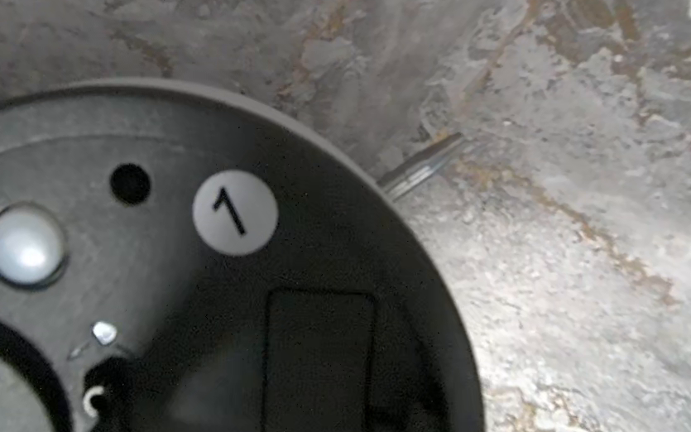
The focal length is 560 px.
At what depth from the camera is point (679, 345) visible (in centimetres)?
15.1

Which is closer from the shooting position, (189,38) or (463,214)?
(189,38)

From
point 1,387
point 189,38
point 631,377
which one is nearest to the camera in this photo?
point 1,387

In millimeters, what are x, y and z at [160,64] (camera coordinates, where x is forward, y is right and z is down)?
(110, -39, -30)

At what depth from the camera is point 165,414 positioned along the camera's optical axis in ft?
0.303

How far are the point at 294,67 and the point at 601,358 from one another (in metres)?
0.100

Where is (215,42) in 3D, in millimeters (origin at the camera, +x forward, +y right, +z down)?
(110, -27, -34)

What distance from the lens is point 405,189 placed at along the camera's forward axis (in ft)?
0.416

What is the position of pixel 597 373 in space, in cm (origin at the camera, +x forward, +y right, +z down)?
(15.1, 6.0, 3.4)

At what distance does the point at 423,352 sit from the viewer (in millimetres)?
93

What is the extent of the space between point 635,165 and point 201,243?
99 millimetres

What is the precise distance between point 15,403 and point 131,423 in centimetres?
1.9

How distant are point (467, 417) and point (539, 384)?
0.200 feet

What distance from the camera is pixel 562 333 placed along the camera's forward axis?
146 millimetres

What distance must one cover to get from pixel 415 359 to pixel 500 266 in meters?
0.050

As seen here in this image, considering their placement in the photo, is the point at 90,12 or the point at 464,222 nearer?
the point at 90,12

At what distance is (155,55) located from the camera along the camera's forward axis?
0.109 meters

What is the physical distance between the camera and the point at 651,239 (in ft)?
0.455

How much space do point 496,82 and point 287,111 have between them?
0.045 m

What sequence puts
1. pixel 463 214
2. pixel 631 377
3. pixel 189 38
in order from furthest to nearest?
pixel 631 377, pixel 463 214, pixel 189 38

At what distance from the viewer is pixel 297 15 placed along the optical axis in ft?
0.360

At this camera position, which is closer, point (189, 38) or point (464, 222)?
point (189, 38)

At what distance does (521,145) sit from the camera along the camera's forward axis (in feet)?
0.414
